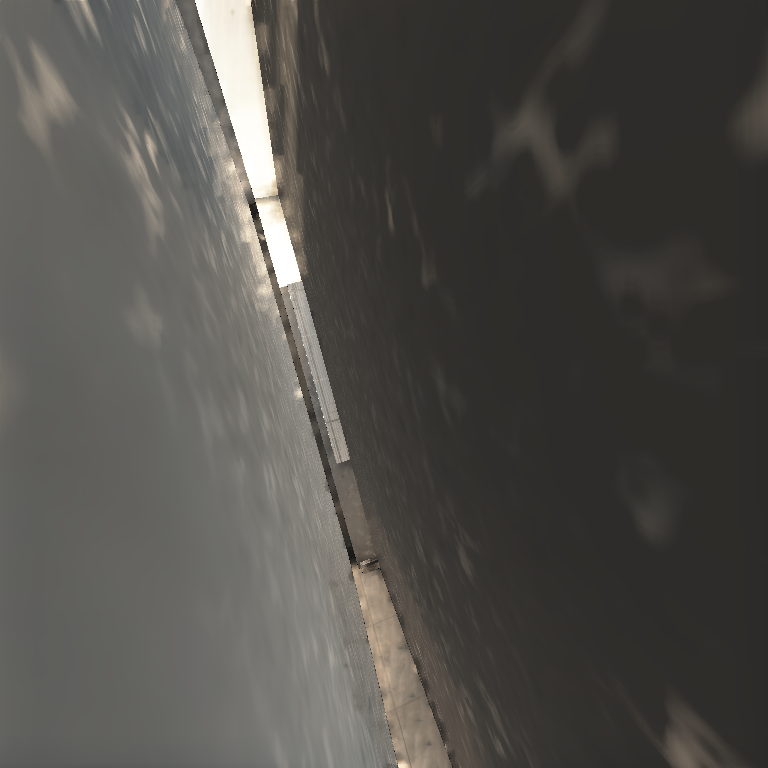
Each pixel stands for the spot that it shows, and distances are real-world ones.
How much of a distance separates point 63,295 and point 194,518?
0.111 metres

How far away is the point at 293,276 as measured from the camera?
231.2 cm

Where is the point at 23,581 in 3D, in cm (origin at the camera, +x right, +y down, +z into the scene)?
(-8.0, 4.4, 7.7)

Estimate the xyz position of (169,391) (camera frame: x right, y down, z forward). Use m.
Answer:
(-0.113, 0.004, 0.185)

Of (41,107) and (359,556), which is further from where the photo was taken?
(359,556)

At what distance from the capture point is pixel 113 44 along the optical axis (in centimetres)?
26.0

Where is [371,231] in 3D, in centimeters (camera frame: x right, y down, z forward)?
(-1.6, -20.0, 45.8)

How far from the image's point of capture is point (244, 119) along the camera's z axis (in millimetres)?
1474

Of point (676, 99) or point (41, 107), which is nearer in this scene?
point (676, 99)

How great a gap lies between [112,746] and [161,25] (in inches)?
33.30

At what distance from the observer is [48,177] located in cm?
12.9

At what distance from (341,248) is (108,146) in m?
0.515

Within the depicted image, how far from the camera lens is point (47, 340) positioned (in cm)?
10.5

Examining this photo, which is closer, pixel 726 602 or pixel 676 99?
pixel 676 99

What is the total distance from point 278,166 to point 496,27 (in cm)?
176.8

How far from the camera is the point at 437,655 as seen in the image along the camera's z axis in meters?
0.925

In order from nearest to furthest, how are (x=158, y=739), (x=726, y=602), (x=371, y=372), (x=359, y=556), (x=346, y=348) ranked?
(x=158, y=739)
(x=726, y=602)
(x=371, y=372)
(x=346, y=348)
(x=359, y=556)

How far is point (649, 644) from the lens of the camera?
0.588 ft

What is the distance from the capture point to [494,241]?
0.698 ft

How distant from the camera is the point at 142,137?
0.268 m

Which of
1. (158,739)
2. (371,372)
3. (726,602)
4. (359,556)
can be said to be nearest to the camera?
(158,739)

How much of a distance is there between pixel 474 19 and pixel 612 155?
11.9 cm

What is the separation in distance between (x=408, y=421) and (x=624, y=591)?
37.1cm
